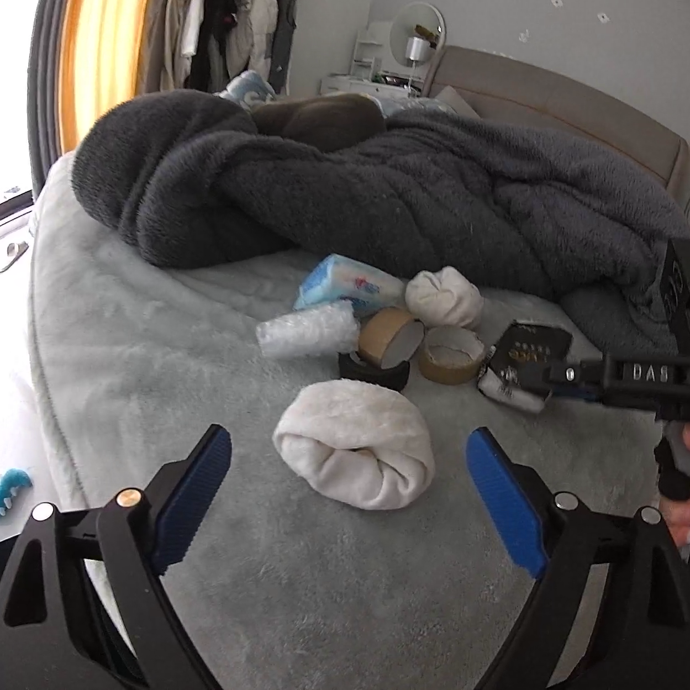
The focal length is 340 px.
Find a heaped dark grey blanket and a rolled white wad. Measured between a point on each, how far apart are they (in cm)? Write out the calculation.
Heaped dark grey blanket: at (377, 193), depth: about 31.3 cm
Rolled white wad: at (354, 458), depth: about 14.4 cm
Offset across the image: about 19.8 cm
Depth offset = 31.3 - 14.4 = 16.9 cm
Total distance = sqrt(offset across the image^2 + depth offset^2) = sqrt(19.8^2 + 16.9^2) = 26.0 cm
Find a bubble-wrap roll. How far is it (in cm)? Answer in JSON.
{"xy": [306, 334], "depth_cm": 20.2}
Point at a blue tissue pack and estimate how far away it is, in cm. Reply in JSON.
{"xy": [344, 286], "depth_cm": 21.1}
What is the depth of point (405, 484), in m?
0.140
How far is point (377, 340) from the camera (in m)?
0.215
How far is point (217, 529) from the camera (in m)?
0.131
